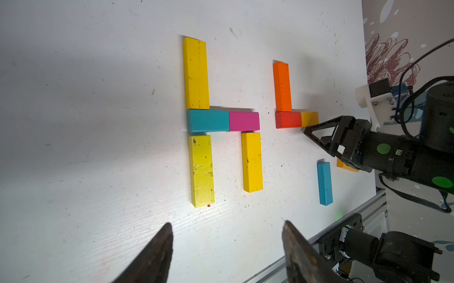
Q1. Does the orange block at pixel column 279, row 67 lie left or right of the jaws?
A1. right

Q2. Which vertical way does the arm shift, in its camera's picture, to aim straight at the orange block at pixel column 279, row 67?
A2. up

Q3. Report the distance the orange block at pixel column 279, row 67 lies ahead of the fingertips along the gripper's heading.
A3. 26.2 cm

